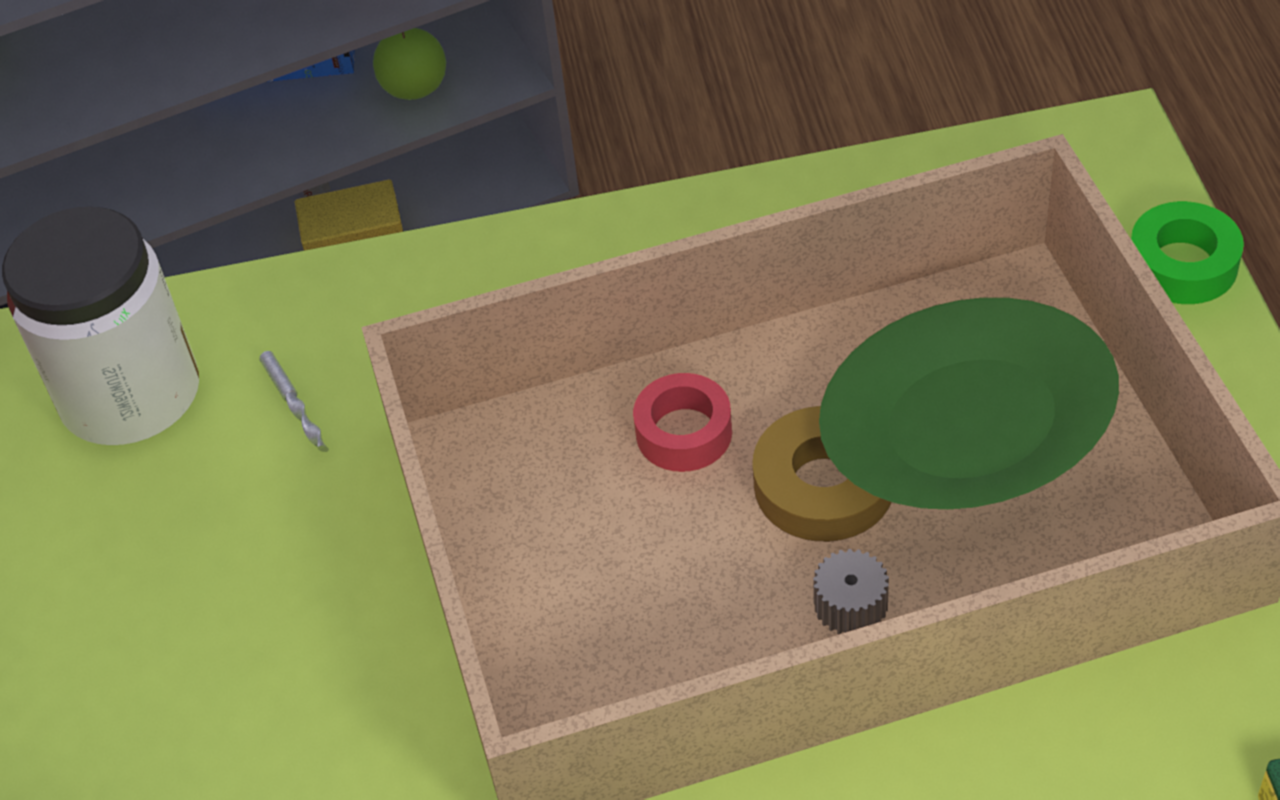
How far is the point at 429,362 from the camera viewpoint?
1.059 m

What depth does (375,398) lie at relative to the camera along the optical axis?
3.625ft

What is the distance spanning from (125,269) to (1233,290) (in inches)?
22.82

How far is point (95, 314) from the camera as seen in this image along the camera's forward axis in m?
1.020

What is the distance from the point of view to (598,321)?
1074 mm

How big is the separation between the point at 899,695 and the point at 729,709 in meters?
0.087

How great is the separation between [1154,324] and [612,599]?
0.979 ft

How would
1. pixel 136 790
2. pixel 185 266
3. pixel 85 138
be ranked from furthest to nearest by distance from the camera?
pixel 185 266
pixel 85 138
pixel 136 790

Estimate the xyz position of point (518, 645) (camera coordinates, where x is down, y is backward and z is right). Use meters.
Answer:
(0.118, -0.995, -0.059)

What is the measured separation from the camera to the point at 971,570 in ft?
3.289

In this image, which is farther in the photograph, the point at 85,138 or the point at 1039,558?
the point at 85,138

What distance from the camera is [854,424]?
102.9cm

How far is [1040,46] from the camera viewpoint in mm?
2314

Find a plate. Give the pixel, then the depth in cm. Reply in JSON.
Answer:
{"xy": [969, 403], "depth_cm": 102.9}

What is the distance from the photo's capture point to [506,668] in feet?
3.240

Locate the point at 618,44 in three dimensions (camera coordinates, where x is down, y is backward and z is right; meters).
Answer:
(-0.409, -2.371, -0.025)

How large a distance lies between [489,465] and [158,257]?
122.5cm
